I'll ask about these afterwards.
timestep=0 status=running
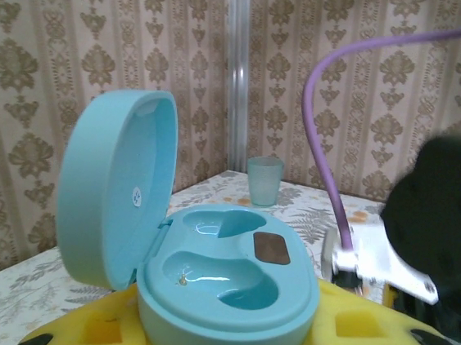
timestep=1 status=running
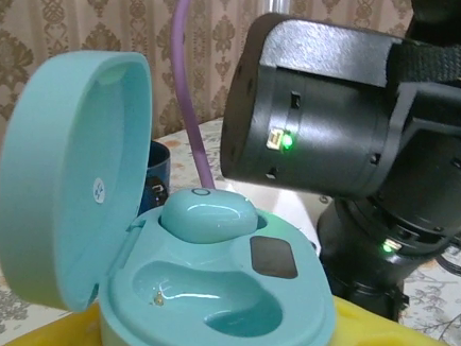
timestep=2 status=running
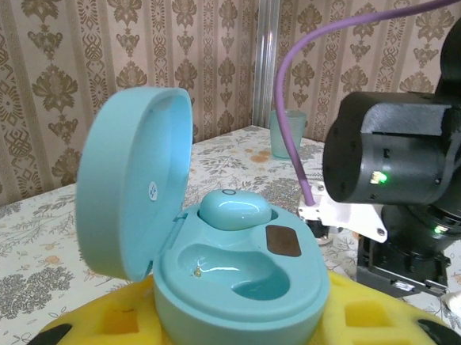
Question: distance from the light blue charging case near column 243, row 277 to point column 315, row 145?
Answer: about 73.4 centimeters

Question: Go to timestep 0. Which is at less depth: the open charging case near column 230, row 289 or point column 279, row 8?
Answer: the open charging case near column 230, row 289

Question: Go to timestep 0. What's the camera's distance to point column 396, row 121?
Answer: about 72.5 centimeters

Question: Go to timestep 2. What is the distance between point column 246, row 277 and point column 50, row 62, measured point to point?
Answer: about 53.4 centimeters

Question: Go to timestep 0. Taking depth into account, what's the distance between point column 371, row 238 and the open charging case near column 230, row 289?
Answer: about 21.2 centimeters

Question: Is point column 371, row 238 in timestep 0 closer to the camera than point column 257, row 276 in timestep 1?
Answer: no

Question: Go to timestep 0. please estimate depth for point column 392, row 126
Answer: about 73.1 centimeters

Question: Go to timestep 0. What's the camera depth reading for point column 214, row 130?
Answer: about 88.9 centimeters

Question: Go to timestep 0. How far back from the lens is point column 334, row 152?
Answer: about 82.1 centimeters

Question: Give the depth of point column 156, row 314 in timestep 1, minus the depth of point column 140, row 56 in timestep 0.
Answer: -58.1 centimeters

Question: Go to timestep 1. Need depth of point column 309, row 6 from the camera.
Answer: about 84.7 centimeters

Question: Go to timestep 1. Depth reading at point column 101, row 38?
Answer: about 59.3 centimeters

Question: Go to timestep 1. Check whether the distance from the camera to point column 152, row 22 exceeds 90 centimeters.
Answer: no

